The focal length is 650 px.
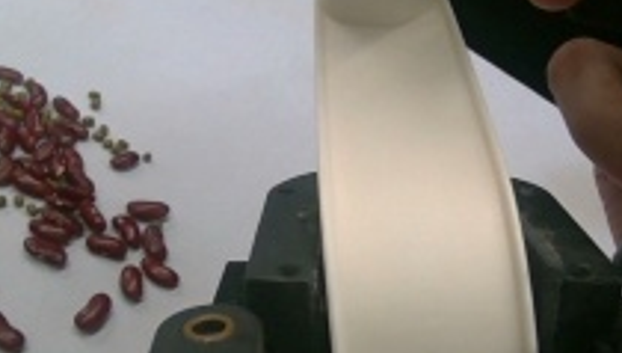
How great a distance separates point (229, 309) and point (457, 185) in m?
0.03

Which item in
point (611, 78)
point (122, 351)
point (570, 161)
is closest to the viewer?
point (611, 78)

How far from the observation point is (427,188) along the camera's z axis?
0.08 m

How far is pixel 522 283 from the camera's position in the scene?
75 millimetres

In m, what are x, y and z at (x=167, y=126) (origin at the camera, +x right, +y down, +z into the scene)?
(-0.070, -0.024, 0.323)

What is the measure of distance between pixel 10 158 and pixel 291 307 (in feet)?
0.74

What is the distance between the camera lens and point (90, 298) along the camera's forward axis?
0.23 meters

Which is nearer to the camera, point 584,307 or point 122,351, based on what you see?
point 584,307

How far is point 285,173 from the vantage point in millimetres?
325

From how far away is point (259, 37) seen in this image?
0.42m

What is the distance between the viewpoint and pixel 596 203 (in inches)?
15.93

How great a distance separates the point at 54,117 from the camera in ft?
0.98

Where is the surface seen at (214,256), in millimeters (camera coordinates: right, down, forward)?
(-40, 34, 268)

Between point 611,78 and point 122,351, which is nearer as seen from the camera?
point 611,78

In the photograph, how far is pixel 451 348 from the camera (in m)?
0.07

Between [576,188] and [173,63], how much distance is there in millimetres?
262

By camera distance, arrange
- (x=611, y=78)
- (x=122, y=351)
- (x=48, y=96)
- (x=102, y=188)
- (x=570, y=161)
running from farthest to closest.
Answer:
1. (x=570, y=161)
2. (x=48, y=96)
3. (x=102, y=188)
4. (x=122, y=351)
5. (x=611, y=78)

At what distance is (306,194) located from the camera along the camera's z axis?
108 mm

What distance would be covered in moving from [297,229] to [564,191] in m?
0.35

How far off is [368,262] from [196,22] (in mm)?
355

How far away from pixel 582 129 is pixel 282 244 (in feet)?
0.29

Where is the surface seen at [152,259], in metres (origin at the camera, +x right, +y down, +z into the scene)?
(-0.062, 0.033, 0.253)

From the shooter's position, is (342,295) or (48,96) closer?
(342,295)
